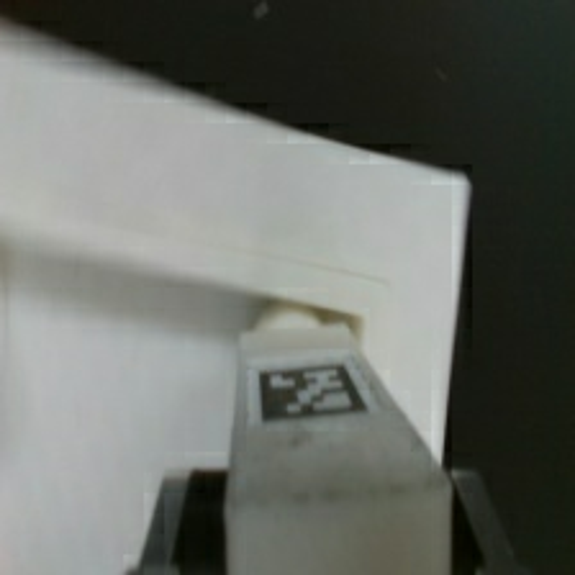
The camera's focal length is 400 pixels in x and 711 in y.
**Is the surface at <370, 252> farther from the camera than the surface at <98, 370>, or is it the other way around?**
The surface at <98, 370>.

